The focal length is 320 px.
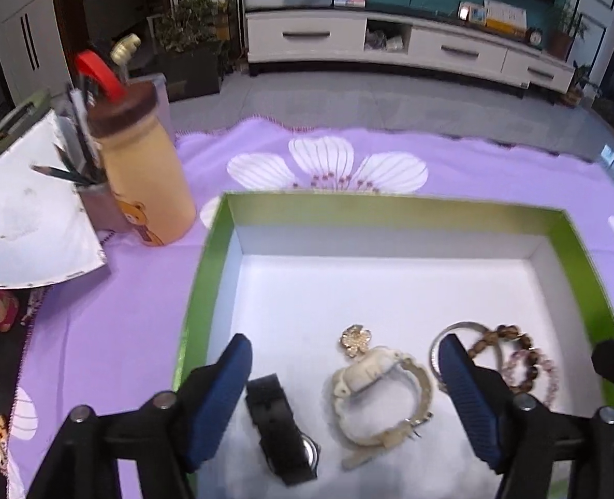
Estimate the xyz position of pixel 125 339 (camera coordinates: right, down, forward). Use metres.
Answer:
(-0.151, 0.072, 0.223)

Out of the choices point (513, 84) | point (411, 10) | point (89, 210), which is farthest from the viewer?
point (513, 84)

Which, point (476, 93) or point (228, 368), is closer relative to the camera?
point (228, 368)

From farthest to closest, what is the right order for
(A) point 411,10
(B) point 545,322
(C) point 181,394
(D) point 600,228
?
1. (A) point 411,10
2. (D) point 600,228
3. (B) point 545,322
4. (C) point 181,394

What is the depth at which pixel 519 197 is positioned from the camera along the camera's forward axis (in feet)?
1.04

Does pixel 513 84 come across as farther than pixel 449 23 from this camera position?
Yes

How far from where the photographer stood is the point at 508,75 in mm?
1426

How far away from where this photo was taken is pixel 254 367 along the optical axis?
0.690ft

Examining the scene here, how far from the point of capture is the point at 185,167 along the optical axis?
349 mm

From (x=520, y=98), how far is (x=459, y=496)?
2247mm

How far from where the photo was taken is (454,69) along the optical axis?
4.762ft

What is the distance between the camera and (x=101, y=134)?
0.19 m

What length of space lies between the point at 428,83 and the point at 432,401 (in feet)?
5.96

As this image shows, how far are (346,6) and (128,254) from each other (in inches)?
64.60

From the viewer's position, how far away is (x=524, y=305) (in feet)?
0.75

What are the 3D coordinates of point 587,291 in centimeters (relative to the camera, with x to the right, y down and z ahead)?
(21.3, 3.2, 17.1)

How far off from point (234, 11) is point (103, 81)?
5.541 ft

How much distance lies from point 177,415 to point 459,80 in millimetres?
2020

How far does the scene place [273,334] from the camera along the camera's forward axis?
0.741 ft

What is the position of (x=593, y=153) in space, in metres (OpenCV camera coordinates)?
(1.716, -0.609, 1.276)

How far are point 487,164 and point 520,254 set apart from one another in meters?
0.16

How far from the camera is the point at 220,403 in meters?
0.09

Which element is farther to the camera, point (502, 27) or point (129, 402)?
point (502, 27)
